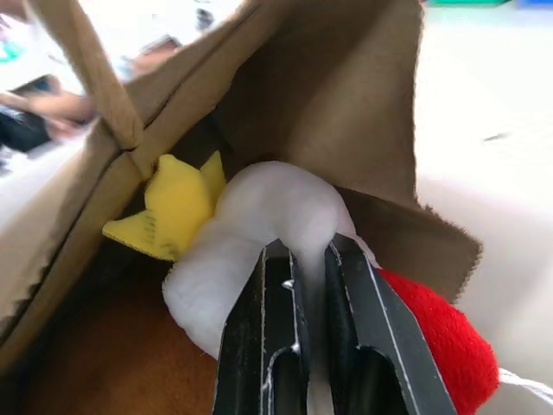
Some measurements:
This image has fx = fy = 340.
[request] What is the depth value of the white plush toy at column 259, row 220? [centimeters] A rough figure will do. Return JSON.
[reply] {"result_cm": 10}
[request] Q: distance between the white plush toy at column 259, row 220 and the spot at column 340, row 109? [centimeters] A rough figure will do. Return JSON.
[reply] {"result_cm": 4}
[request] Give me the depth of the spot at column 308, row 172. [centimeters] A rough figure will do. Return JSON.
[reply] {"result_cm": 11}
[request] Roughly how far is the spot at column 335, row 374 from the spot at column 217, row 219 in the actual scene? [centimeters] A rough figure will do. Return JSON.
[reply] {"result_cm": 6}
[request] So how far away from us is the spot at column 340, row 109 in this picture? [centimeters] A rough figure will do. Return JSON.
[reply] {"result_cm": 10}
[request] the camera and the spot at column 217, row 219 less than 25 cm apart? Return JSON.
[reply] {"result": true}
